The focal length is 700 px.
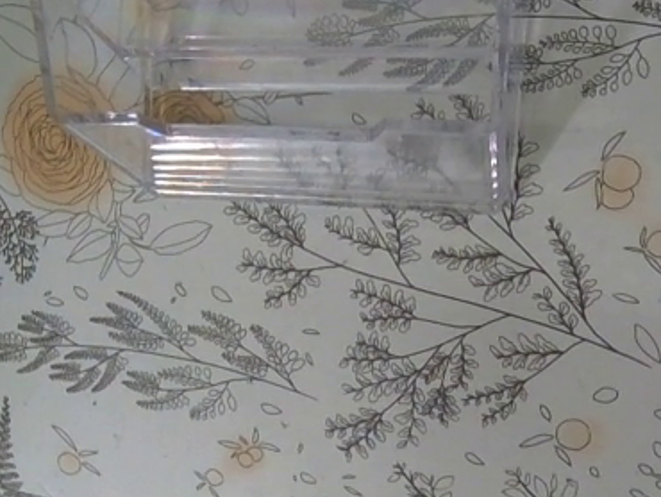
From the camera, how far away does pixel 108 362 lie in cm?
22.1

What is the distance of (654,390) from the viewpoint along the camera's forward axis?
6.92 inches

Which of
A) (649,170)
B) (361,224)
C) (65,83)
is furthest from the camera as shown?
(65,83)

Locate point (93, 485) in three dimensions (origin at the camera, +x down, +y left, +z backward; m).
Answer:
(0.078, 0.078, -0.227)

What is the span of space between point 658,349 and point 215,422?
12.9 cm

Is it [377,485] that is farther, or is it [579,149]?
[377,485]

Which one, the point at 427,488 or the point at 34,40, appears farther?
the point at 34,40

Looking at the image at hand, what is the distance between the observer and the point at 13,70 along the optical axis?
221mm

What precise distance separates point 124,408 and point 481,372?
0.371ft

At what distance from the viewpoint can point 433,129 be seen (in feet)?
0.612

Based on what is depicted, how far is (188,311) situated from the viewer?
0.693ft

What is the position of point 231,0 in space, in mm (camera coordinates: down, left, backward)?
(-68, 27, -199)

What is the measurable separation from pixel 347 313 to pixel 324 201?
0.105 ft

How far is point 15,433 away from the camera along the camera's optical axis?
233mm

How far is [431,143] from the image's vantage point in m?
0.187

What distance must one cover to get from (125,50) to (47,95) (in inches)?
1.17

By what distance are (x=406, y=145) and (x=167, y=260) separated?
0.079 meters

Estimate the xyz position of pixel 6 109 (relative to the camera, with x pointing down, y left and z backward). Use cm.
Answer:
(-4.2, 10.0, -22.3)

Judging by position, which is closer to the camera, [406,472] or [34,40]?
[406,472]

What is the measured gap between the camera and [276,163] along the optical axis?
19.9 cm

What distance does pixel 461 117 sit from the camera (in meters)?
0.184

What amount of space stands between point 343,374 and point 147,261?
69mm

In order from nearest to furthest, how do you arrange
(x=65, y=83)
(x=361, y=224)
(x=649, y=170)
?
(x=649, y=170), (x=361, y=224), (x=65, y=83)
